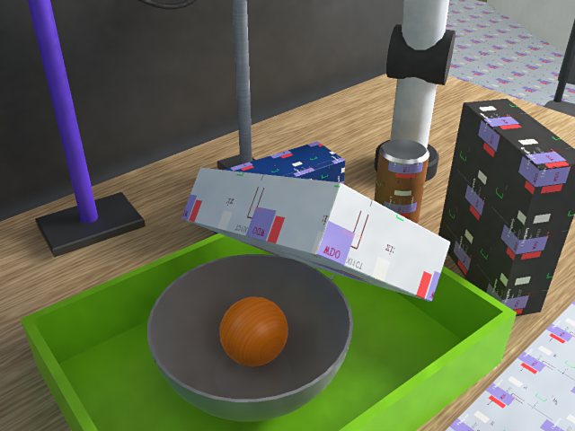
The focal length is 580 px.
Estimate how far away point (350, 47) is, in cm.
126.4
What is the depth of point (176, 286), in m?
0.613
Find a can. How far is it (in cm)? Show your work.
Location: (402, 177)
Edge pixels: (377, 176), (424, 183)
Apparent size = √((424 - 377)² + (183 - 176)²) = 48 px
Physical size ≈ 6.3 cm
Depth = focal length × physical size / apparent size = 580 × 6.3 / 48 = 76.1 cm
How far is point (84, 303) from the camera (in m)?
0.611
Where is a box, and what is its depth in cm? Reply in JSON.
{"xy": [320, 228], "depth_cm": 44.3}
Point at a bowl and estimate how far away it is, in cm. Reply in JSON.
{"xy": [204, 356], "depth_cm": 62.4}
